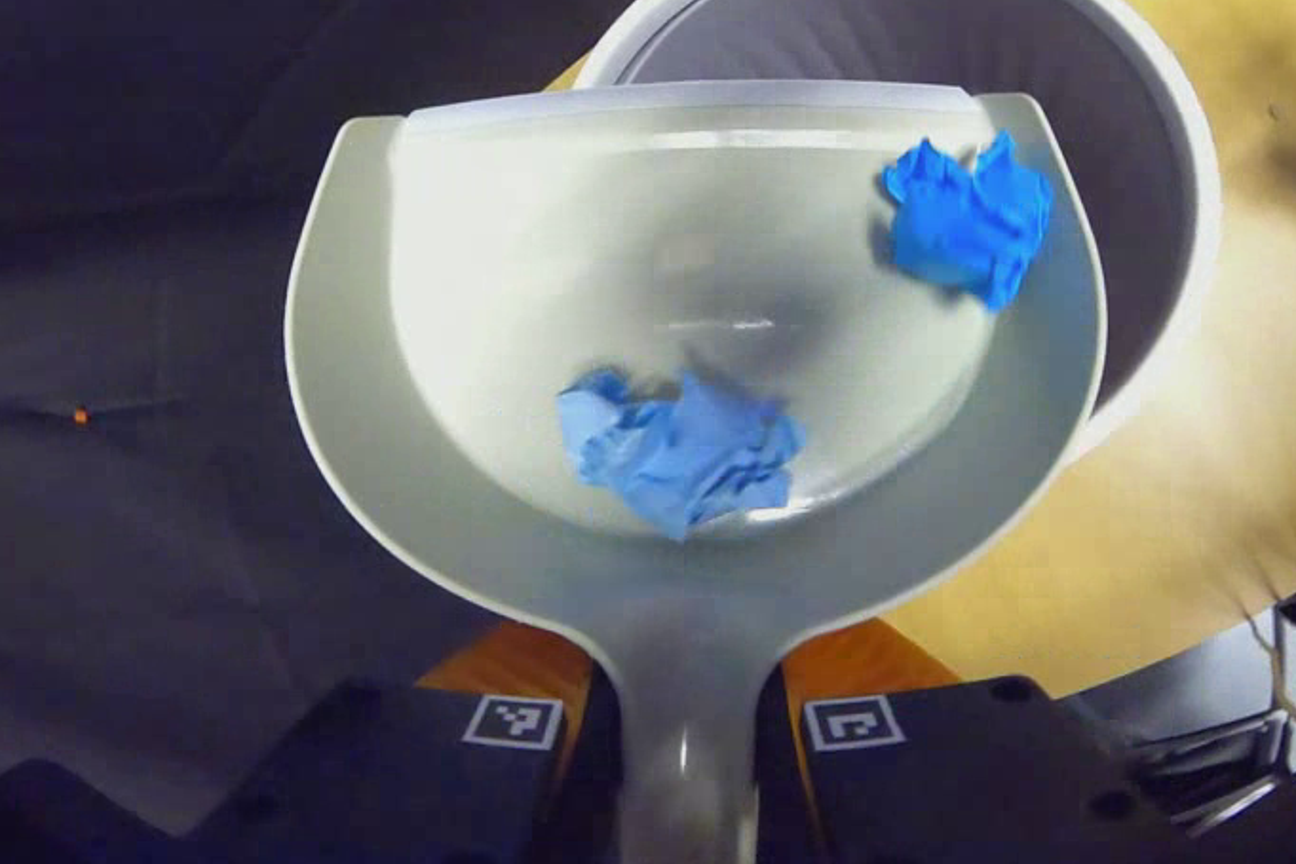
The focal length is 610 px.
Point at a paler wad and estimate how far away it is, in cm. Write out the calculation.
Location: (677, 449)
Edge pixels: (567, 453), (797, 453)
Size in the image = 797 - 567 = 230 px
Real size ≈ 5.4 cm
Distance = focal length * real size / size in the image = 610 * 5.4 / 230 = 14.3 cm
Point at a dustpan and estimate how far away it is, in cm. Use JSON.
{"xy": [686, 323], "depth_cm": 14.8}
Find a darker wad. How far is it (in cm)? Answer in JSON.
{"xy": [970, 221], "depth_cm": 12.9}
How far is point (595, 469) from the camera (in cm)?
13.8
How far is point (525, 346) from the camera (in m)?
0.15
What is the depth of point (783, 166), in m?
0.14
